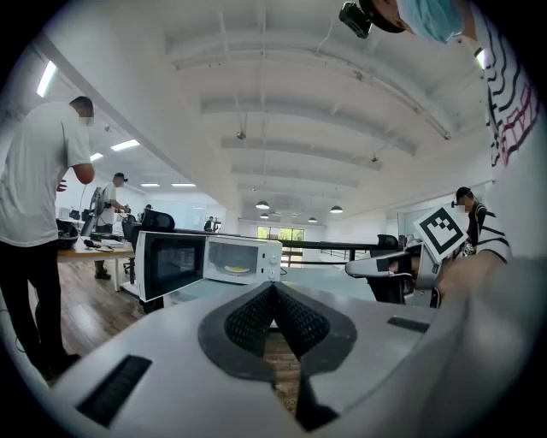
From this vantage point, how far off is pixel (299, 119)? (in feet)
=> Pixel (299, 119) sits about 8.3 feet away.
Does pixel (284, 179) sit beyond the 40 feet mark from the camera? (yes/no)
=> No
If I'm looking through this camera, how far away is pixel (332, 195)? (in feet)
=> Its depth is about 17.9 feet.
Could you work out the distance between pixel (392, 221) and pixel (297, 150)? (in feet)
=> Close to 16.4 feet.
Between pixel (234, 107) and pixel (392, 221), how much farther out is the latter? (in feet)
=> Close to 7.3 feet.
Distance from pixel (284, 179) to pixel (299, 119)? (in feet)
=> roughly 8.2 feet
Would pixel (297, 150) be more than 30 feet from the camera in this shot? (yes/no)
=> No
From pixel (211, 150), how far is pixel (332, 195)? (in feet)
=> Straight line: 16.6 feet.
